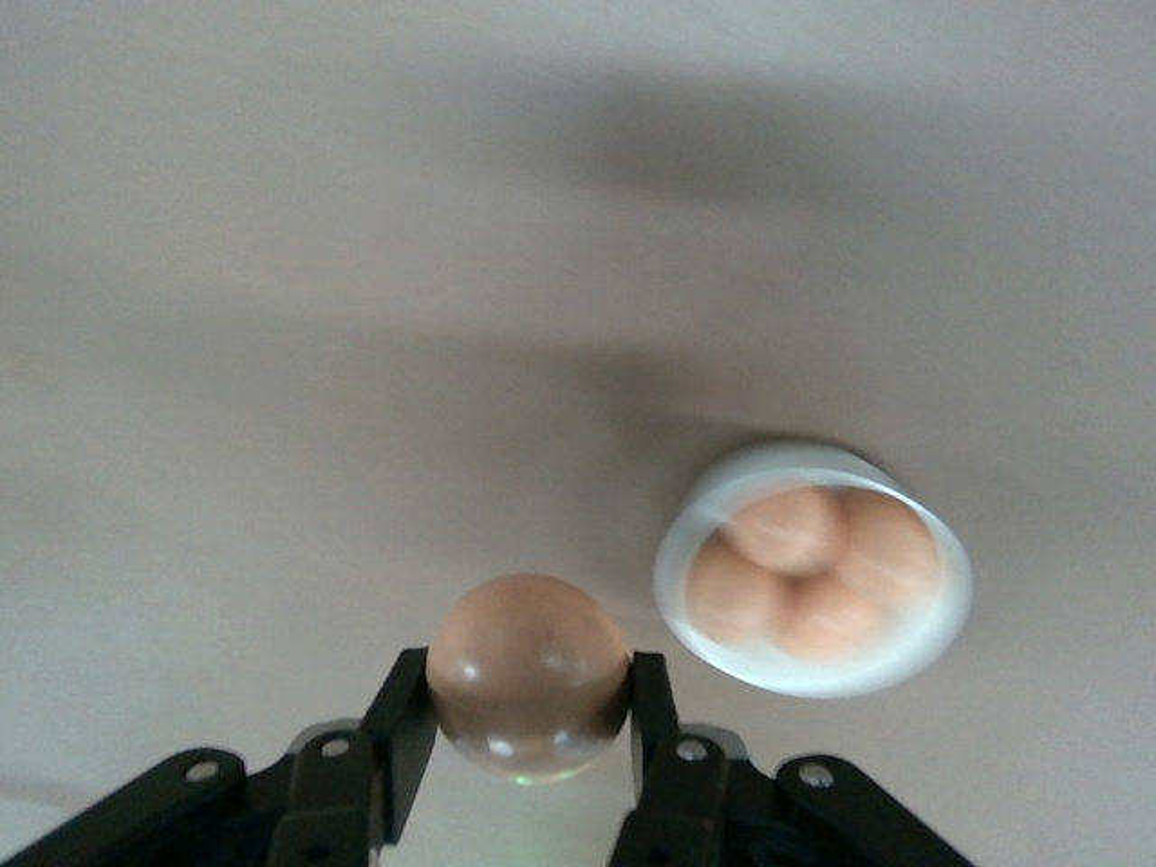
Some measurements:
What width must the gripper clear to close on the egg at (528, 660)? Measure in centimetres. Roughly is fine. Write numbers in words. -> Four centimetres
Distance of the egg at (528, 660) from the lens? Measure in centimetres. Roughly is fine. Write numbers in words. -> Thirteen centimetres
